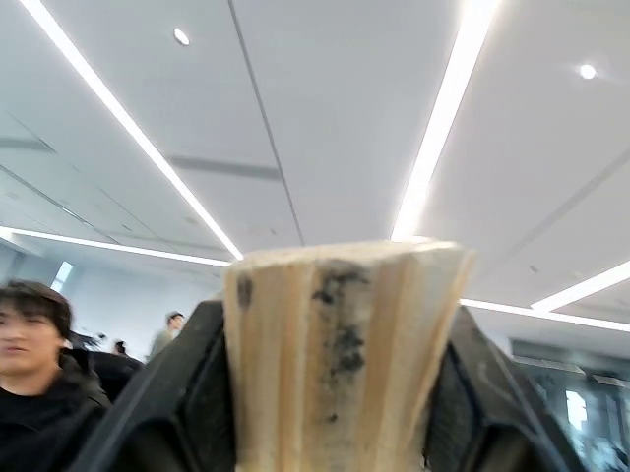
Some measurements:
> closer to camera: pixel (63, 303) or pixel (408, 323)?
Pixel (408, 323)
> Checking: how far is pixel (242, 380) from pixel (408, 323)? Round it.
0.04 m
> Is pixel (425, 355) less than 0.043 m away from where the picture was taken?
No
